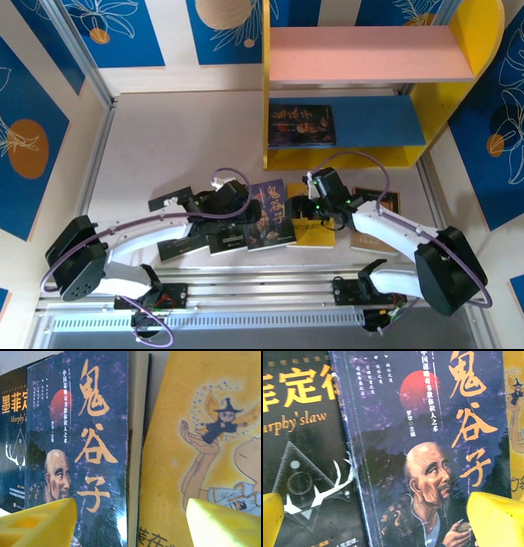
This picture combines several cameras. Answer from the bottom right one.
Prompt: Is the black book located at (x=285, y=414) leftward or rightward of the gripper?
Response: left

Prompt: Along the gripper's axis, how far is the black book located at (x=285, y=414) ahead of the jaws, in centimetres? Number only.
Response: 5.9

